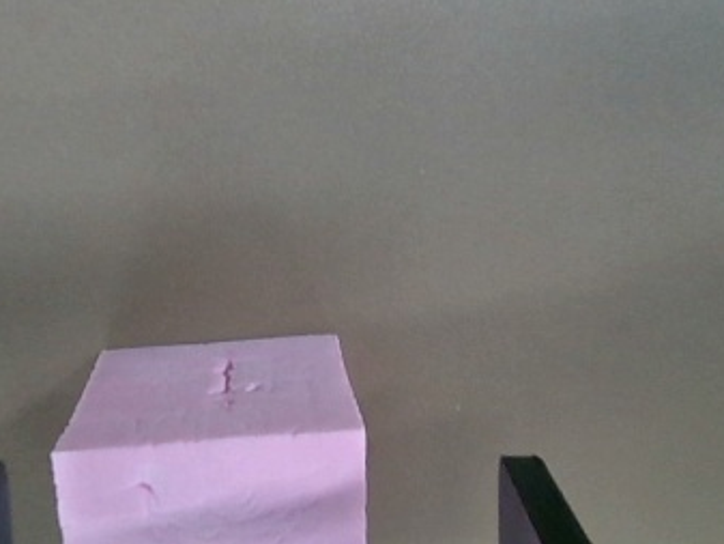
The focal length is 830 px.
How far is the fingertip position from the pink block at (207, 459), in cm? Around 1.1 centimetres to the pink block at (207, 459).
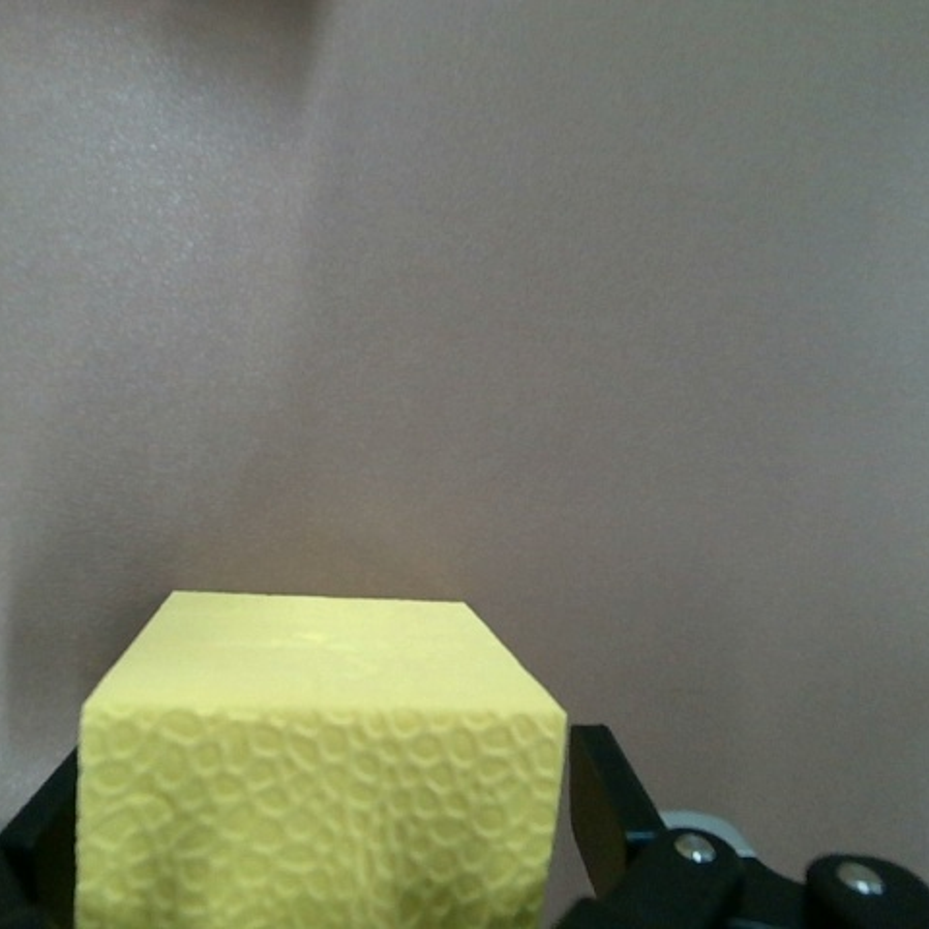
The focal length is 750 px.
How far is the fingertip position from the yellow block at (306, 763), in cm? Around 7.4 centimetres to the yellow block at (306, 763).
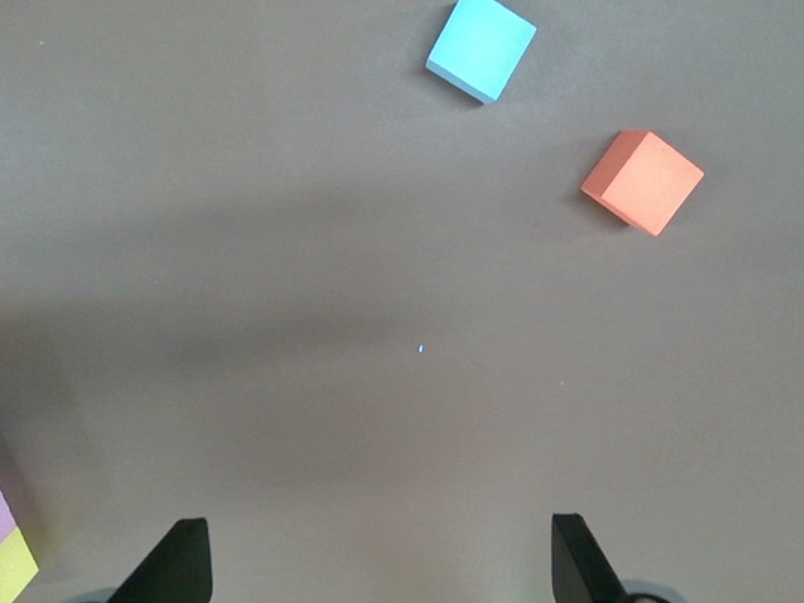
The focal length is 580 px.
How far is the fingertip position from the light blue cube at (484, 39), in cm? Around 37.4 centimetres to the light blue cube at (484, 39).
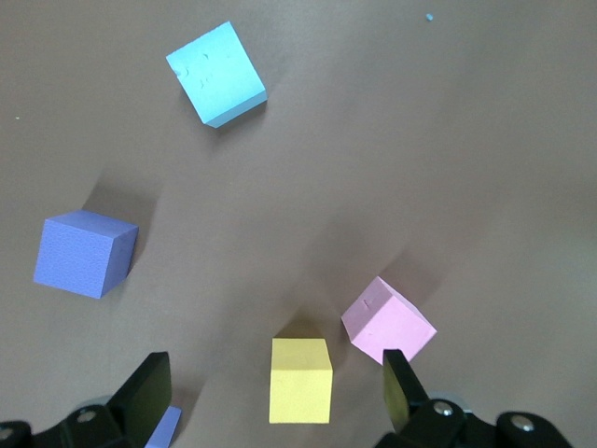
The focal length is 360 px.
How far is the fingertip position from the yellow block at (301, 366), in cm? Around 20.9 centimetres to the yellow block at (301, 366).
